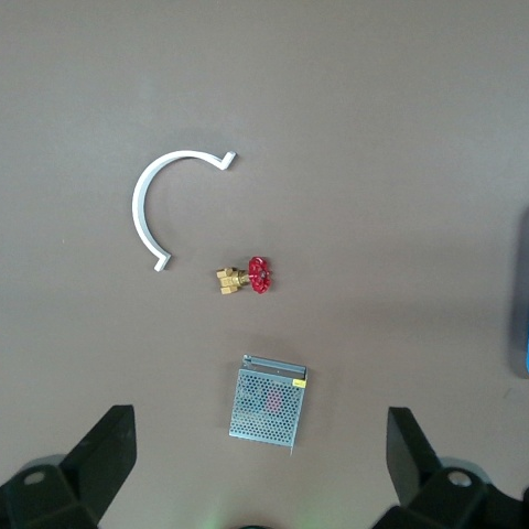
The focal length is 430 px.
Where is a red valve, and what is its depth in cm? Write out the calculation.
Pixel: (258, 272)
Edge pixels: (260, 257), (260, 293)
Size in pixels = 293 − 257 = 36 px
Real size ≈ 5.0 cm
Distance = focal length × real size ÷ size in pixels = 430 × 5.0 ÷ 36 = 59.7 cm
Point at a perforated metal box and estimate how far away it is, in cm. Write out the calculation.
Pixel: (270, 386)
Edge pixels: (260, 440), (275, 361)
Size in pixels = √((275 − 260)² + (440 − 361)²) = 80 px
Real size ≈ 11.9 cm
Distance = focal length × real size ÷ size in pixels = 430 × 11.9 ÷ 80 = 64.0 cm
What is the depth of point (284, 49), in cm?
57.2
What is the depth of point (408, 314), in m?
0.629
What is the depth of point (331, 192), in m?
0.603
